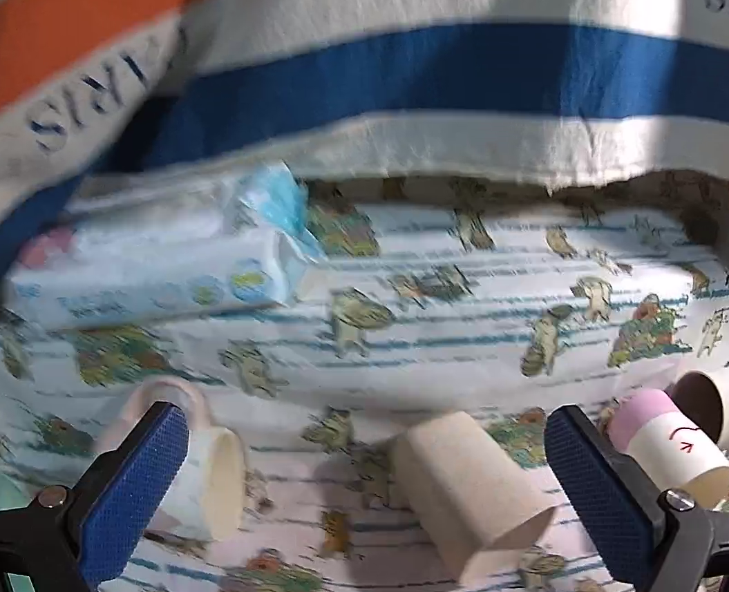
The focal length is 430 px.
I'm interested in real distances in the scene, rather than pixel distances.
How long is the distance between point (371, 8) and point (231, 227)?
0.14 meters

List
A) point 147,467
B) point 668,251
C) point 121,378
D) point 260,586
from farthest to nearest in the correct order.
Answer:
point 668,251, point 121,378, point 260,586, point 147,467

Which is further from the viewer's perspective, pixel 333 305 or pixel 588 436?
pixel 333 305

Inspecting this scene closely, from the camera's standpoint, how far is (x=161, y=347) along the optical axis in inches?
9.01

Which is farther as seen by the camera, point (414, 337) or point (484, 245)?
point (484, 245)

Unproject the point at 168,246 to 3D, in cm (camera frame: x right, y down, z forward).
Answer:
(-9.5, -2.3, 18.8)

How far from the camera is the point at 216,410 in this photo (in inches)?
10.00

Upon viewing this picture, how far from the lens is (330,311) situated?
0.732ft

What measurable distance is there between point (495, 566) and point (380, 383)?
0.14 meters

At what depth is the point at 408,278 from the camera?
230 millimetres

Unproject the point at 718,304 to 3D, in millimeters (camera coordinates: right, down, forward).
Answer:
(283, 9, 251)

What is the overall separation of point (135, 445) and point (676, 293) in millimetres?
317

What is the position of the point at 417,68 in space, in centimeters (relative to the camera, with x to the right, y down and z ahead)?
(2.8, -11.9, 19.8)

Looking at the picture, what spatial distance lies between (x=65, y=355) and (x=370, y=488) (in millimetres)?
225

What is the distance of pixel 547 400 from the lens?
27.5 centimetres

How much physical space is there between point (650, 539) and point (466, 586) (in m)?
0.20

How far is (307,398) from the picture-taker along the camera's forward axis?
25.5cm

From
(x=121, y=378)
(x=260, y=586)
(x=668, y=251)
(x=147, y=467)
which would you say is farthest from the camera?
(x=668, y=251)

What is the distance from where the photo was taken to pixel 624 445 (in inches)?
11.00

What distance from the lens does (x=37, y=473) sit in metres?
0.26

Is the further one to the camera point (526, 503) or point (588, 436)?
point (526, 503)

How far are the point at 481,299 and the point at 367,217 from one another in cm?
10.7

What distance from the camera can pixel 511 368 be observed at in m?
0.25
